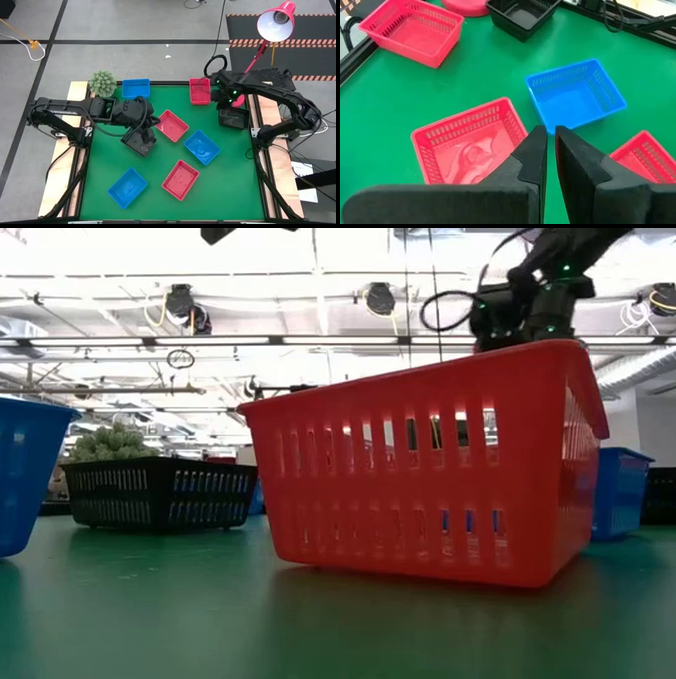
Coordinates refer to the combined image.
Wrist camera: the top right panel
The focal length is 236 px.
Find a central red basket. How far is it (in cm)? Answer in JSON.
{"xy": [469, 143], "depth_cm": 38.9}
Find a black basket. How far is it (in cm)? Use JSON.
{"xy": [524, 12], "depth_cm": 55.4}
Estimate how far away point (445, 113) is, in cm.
41.3
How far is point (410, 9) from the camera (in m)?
0.48
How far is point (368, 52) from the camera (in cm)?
44.3
